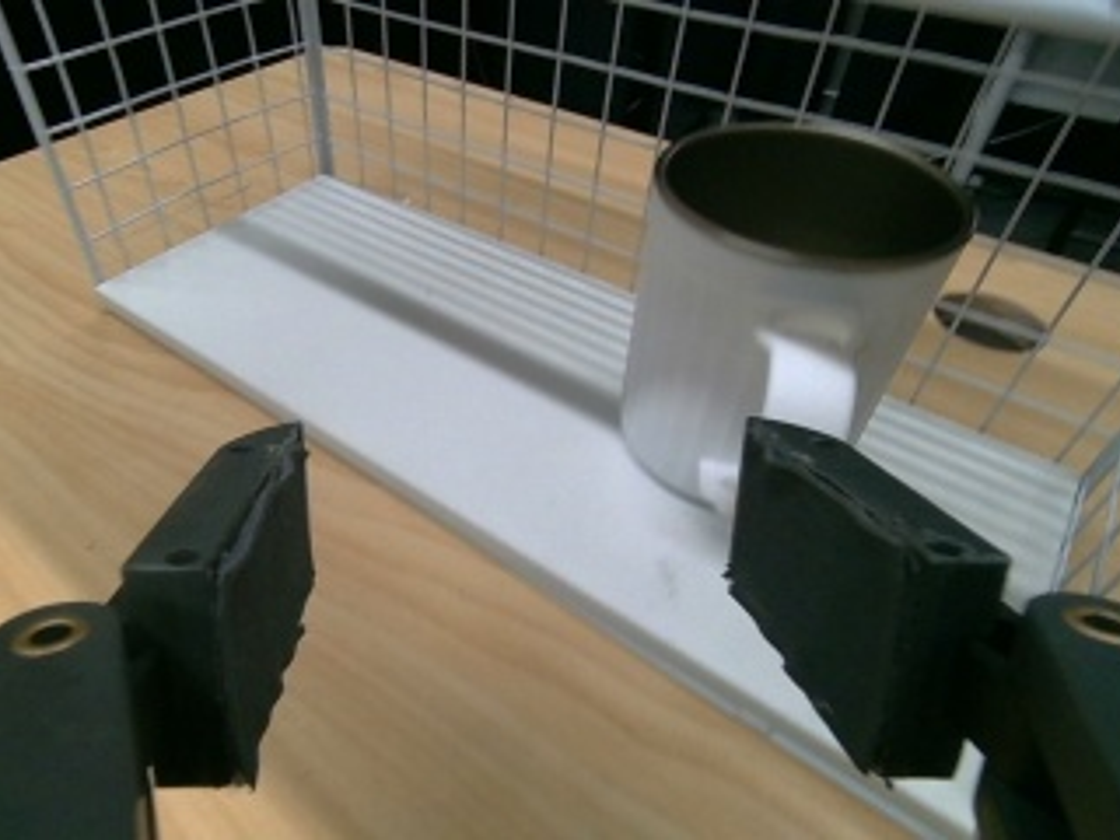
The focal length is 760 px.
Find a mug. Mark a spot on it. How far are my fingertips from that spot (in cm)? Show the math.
Where the fingertips would meet: pixel (517, 464), depth ≈ 11.2 cm
Mug: pixel (806, 222), depth ≈ 25.4 cm
Ahead = object depth - fingertip depth = 25.4 - 11.2 = 14.2 cm
Right of the fingertips ≈ 10.8 cm
Down from the fingertips ≈ -7.3 cm
Distance = √(ahead² + right² + down²) = √(14.2² + 10.8² + (-7.3)²) = 19.3 cm
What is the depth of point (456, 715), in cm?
22.6
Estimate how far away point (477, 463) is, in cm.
27.9
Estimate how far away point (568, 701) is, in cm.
22.9
